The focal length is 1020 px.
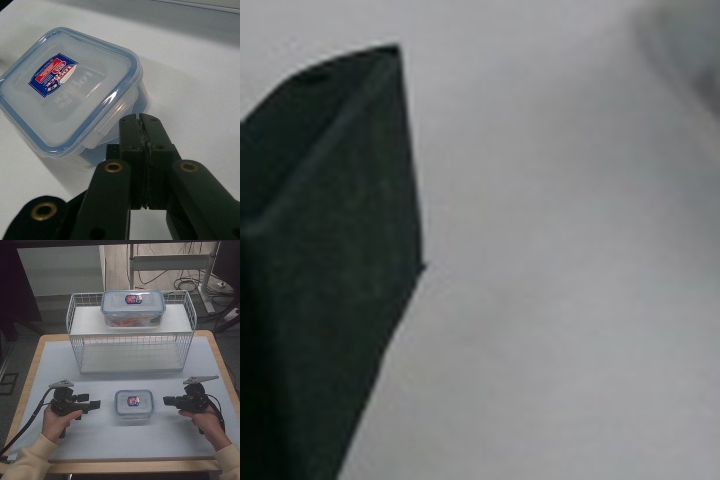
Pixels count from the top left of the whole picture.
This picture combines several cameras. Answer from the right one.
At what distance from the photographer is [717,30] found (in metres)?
0.182

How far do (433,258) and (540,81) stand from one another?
1.74 inches

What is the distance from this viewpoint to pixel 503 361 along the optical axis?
165mm

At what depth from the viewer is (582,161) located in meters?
0.186

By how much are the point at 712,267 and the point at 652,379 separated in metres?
0.027

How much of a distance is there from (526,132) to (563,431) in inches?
2.15

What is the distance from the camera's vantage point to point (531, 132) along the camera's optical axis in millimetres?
186

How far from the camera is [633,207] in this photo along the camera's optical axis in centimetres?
18.5

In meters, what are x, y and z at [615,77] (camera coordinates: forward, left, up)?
(0.198, -0.027, 0.032)

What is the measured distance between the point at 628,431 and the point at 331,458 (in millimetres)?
85

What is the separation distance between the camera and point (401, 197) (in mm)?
109

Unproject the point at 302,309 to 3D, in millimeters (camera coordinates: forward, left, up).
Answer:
(83, 13, -5)

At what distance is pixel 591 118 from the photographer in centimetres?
19.2

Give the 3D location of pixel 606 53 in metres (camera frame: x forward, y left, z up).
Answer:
(0.200, -0.025, 0.037)

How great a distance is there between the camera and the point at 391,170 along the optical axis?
105mm

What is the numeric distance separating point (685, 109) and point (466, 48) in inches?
1.82

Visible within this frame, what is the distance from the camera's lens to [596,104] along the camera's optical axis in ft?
0.634
